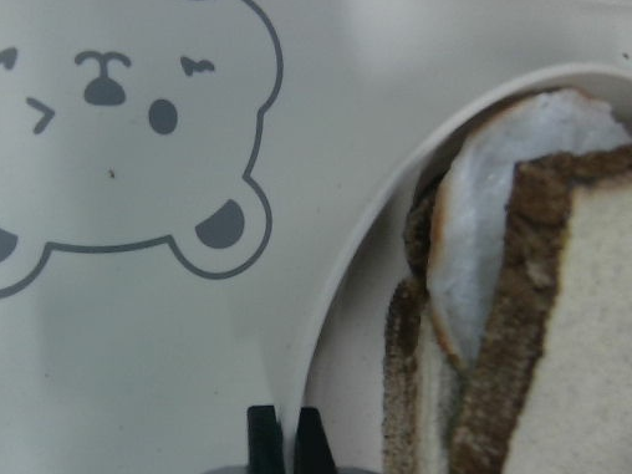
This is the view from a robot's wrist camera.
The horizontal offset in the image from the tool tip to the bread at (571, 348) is 77 mm right.
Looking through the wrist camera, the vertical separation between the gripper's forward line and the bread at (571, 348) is 29 mm up.
